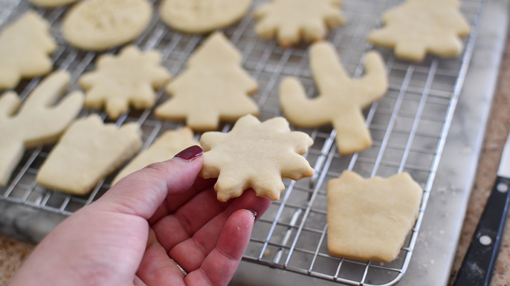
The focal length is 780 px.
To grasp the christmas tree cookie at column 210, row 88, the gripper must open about 66 millimeters.
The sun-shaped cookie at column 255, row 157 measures 65 millimeters across.
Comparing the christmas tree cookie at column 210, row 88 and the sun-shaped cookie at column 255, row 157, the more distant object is the christmas tree cookie.
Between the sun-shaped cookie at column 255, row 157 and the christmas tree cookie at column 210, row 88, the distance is 145 millimeters.
